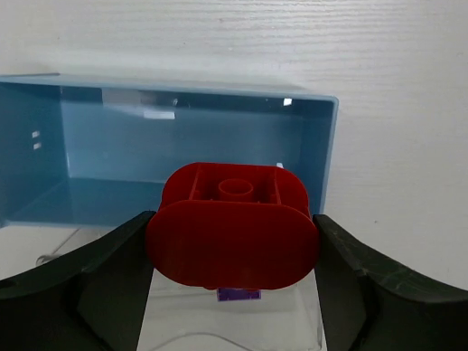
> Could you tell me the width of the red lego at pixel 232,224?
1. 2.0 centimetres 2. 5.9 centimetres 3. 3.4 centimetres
2.
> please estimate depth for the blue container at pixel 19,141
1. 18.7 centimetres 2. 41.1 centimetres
1.
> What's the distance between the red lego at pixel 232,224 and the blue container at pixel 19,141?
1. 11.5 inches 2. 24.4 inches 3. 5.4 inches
3.
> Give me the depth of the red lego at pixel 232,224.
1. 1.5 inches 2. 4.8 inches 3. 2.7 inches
2.
